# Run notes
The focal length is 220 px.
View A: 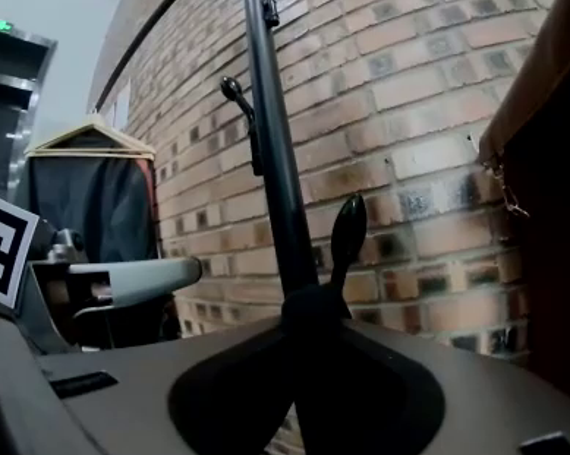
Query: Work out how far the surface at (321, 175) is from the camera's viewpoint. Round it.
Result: approx. 38 cm
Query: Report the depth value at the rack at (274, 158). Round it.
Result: approx. 15 cm
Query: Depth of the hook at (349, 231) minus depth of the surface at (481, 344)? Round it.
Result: approx. -13 cm
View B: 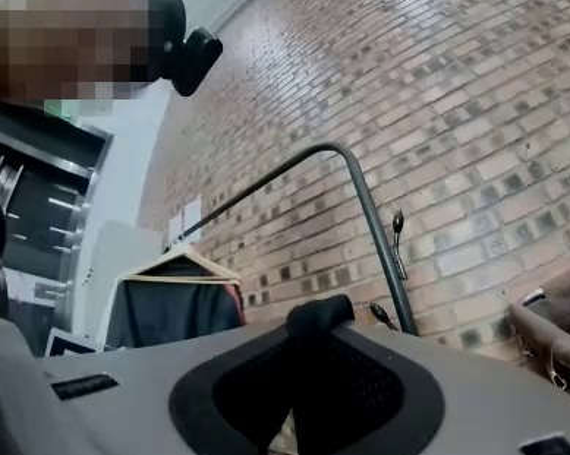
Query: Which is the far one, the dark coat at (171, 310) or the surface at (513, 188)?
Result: the dark coat at (171, 310)
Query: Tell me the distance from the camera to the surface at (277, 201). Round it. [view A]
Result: approx. 15 cm
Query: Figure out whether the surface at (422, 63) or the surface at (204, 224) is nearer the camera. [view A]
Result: the surface at (422, 63)
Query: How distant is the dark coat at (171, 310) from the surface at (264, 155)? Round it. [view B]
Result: approx. 76 cm
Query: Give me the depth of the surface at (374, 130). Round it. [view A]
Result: approx. 32 cm
